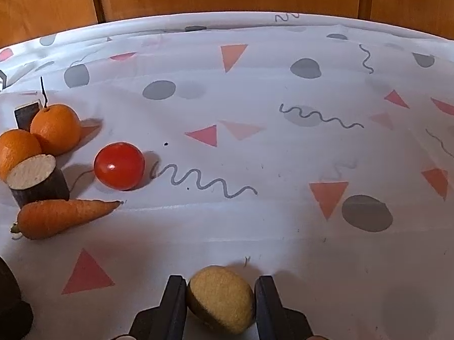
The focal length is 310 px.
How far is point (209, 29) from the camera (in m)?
0.371
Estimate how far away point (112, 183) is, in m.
0.174
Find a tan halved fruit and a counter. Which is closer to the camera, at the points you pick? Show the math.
Tan halved fruit: pixel (221, 299), depth ≈ 10.9 cm
Counter: pixel (327, 254), depth ≈ 14.3 cm
Comparison: 10.9 < 14.3
Closer to the camera: tan halved fruit
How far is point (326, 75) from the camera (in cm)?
26.7
